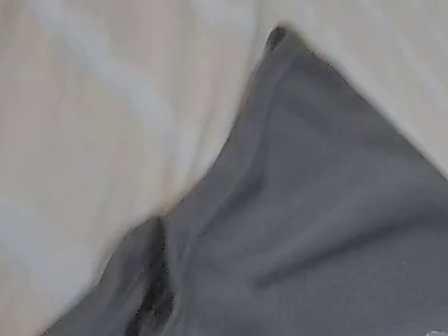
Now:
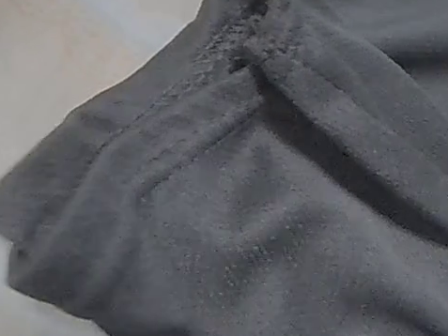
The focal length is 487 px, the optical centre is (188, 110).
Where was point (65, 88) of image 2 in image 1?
out of view
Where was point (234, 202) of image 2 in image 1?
out of view
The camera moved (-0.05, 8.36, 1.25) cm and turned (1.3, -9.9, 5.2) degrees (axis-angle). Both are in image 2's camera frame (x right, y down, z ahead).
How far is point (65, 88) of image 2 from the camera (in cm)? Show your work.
In image 1: out of view, so can't triangulate
Depth by eye ≈ 12.5 cm
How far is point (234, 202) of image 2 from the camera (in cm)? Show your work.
In image 1: out of view, so can't triangulate
Depth by eye ≈ 12.5 cm
